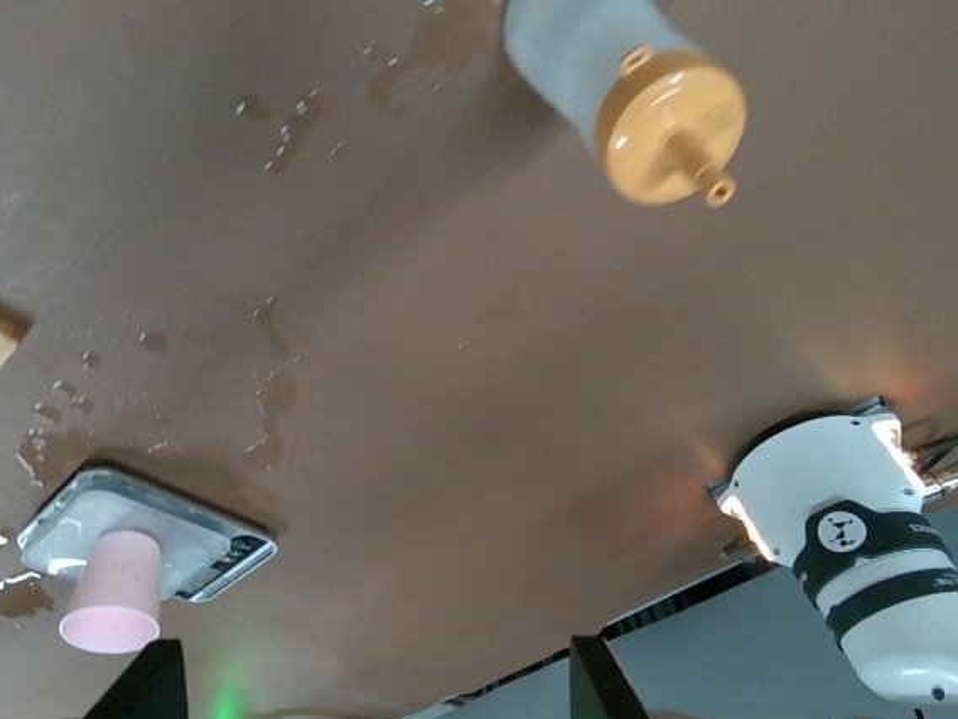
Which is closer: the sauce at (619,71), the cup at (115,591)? the sauce
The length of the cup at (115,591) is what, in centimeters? 10.1 centimeters
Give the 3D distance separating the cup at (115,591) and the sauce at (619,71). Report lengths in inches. 19.8 inches
